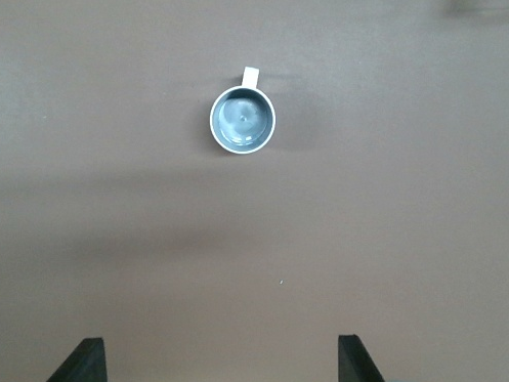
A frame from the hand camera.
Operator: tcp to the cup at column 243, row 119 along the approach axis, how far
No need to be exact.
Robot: 430 mm
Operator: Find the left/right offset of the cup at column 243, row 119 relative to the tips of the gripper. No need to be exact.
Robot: right by 6 mm
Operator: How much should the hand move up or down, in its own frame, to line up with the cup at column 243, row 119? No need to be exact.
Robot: up by 125 mm
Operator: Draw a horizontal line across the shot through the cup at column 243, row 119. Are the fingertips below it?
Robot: yes
